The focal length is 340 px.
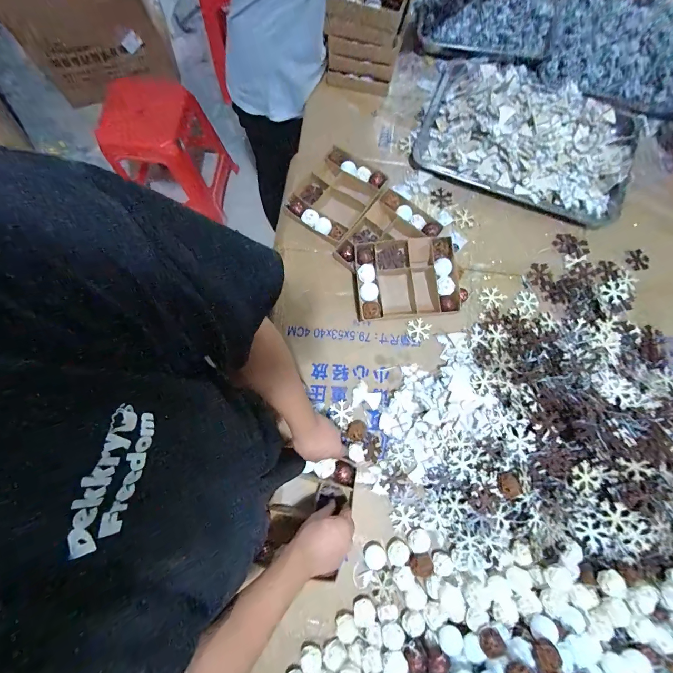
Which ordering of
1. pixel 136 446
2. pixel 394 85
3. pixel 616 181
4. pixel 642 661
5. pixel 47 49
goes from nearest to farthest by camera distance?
pixel 136 446, pixel 642 661, pixel 616 181, pixel 394 85, pixel 47 49

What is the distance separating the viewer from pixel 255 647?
42.0 centimetres

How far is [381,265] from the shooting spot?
0.733 metres

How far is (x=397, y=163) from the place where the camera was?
852 mm

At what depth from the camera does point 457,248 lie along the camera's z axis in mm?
789

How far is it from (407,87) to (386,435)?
0.876 m

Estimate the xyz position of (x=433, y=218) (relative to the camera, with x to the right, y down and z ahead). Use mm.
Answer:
(222, -270, 786)

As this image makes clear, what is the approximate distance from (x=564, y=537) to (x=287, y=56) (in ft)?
3.919

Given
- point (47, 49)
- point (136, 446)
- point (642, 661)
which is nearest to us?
point (136, 446)

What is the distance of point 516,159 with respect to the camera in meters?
0.772

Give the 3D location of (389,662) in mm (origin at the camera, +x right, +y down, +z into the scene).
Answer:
(88, 544, 573)

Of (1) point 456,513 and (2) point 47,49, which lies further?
(2) point 47,49

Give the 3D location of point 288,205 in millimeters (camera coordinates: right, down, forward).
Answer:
(-111, -303, 792)

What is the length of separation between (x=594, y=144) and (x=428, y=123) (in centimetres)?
37.9

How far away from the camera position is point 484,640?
57.2 cm

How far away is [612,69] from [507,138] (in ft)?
1.115

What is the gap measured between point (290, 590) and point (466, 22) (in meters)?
1.238

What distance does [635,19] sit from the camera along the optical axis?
0.813 metres

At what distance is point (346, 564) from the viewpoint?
660mm

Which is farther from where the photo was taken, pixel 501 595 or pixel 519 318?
pixel 519 318

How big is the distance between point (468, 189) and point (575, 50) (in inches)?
16.51

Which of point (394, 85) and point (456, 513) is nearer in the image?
point (456, 513)

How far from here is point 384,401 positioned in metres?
0.732
